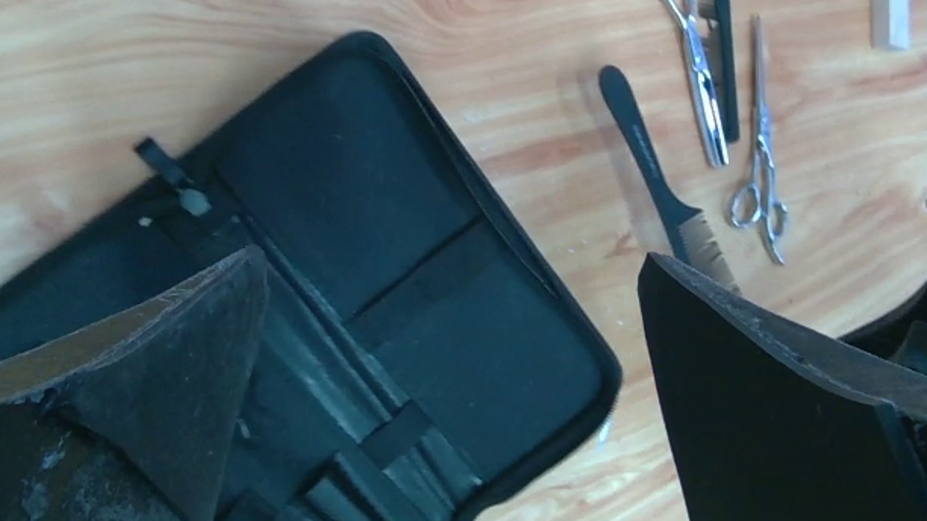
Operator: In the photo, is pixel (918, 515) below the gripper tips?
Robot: Yes.
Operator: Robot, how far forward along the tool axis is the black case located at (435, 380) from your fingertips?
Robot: 0.043 metres.
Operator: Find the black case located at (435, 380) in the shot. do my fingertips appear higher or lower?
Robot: Higher.
